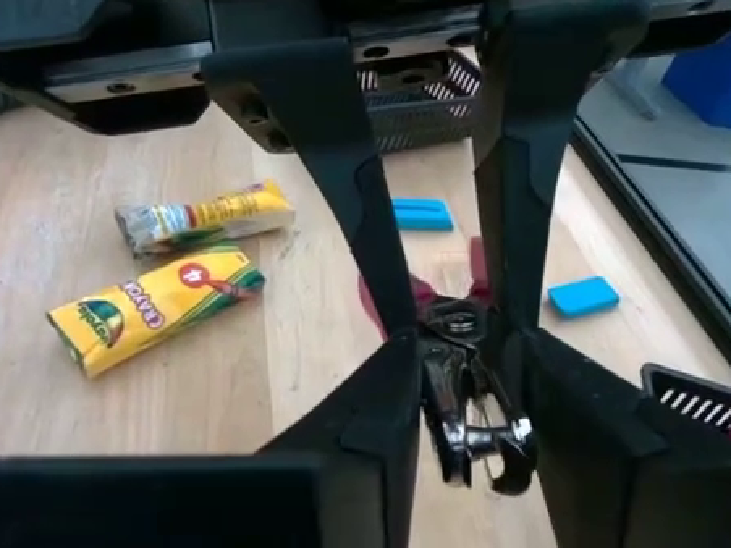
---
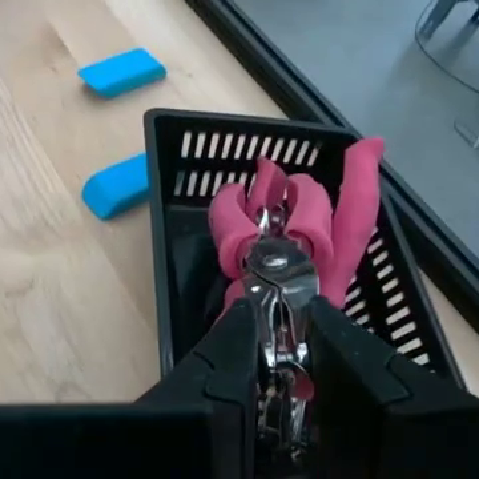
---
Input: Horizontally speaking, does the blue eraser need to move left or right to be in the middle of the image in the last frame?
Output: right
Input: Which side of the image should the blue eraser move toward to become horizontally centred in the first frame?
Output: left
